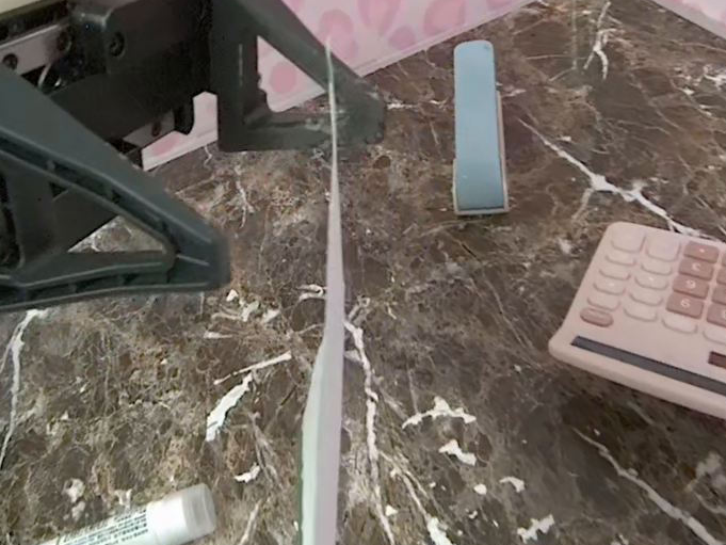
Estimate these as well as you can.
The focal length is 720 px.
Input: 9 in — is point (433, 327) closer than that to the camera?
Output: no
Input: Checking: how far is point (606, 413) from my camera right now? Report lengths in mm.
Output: 443 mm
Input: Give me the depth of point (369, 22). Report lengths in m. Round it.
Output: 0.78 m
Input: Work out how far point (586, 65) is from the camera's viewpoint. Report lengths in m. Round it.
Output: 0.66 m
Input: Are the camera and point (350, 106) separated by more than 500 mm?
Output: no
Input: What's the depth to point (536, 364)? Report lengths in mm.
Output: 471 mm
